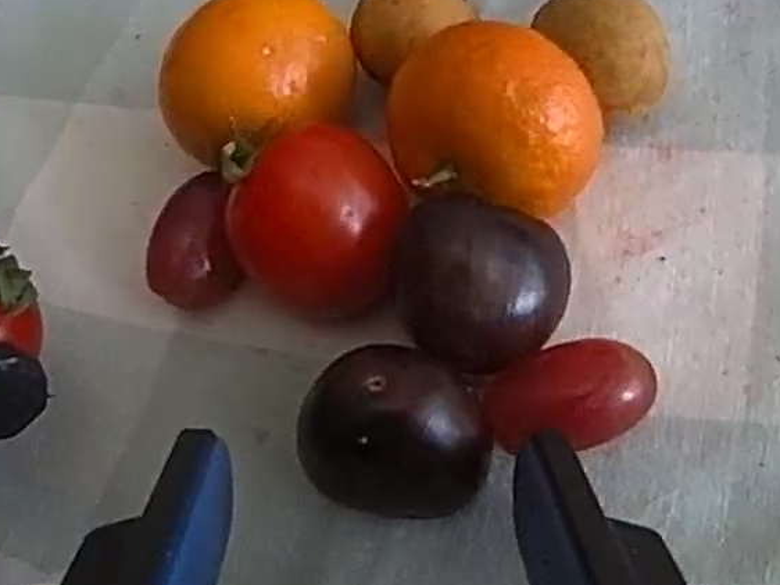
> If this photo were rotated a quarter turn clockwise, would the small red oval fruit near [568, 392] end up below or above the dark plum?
Below.
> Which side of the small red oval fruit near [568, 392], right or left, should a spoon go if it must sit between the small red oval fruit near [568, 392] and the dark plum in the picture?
Left.
